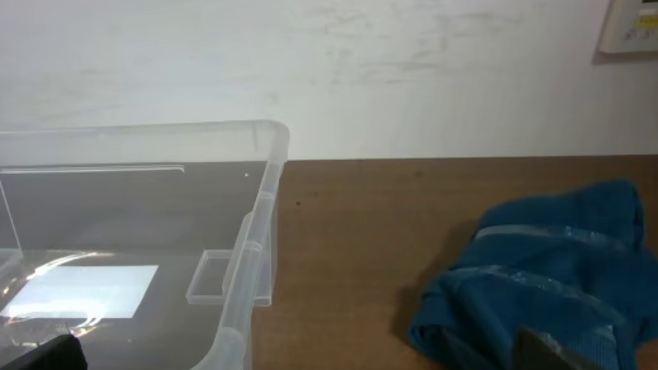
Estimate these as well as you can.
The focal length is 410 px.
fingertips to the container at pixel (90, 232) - 37 centimeters
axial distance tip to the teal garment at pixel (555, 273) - 17 centimeters
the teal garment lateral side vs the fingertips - right
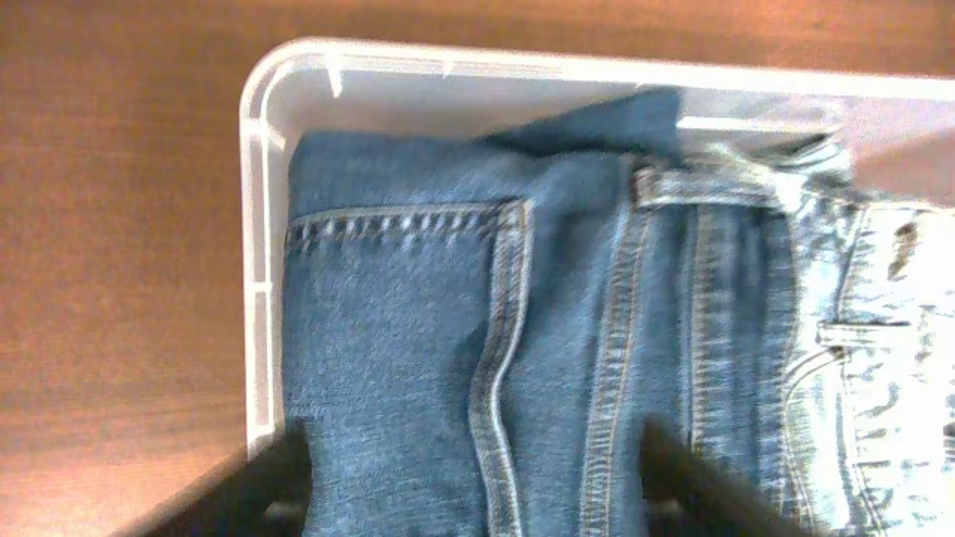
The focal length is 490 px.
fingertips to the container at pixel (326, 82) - 15 centimeters
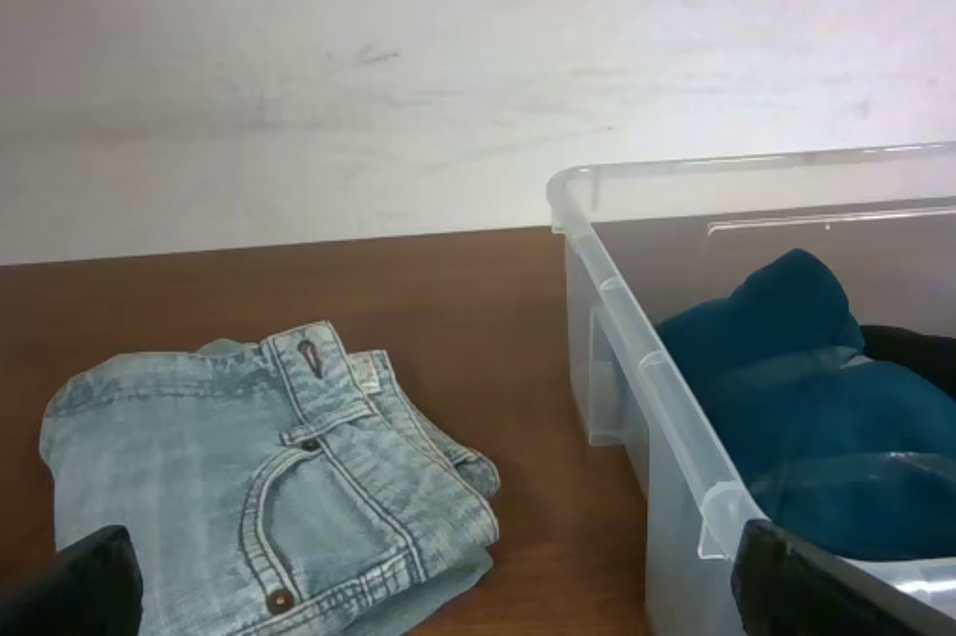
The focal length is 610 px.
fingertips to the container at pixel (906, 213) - 39 centimeters
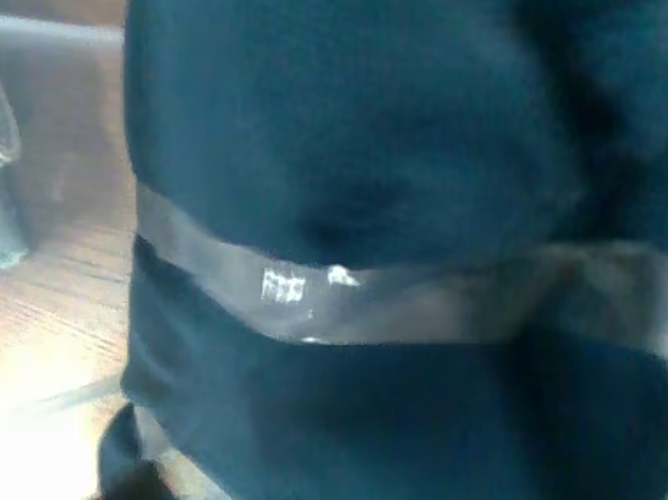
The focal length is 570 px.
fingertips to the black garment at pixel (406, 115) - 7 centimeters
